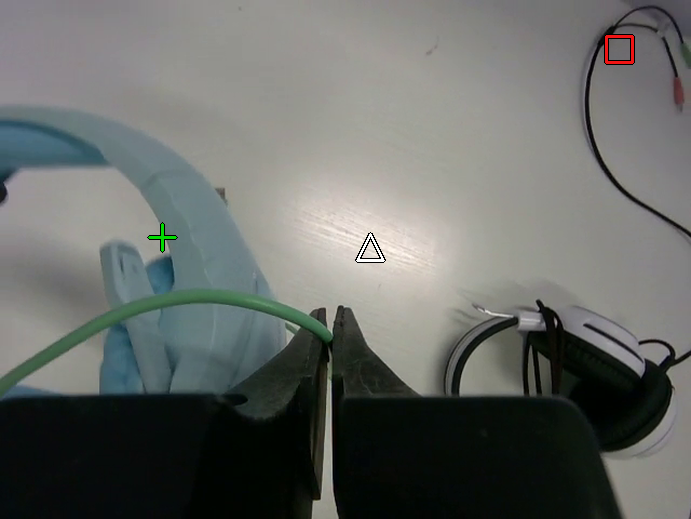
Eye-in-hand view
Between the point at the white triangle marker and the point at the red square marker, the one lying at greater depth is the point at the red square marker.
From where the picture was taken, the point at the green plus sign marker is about 38.6 centimeters away.
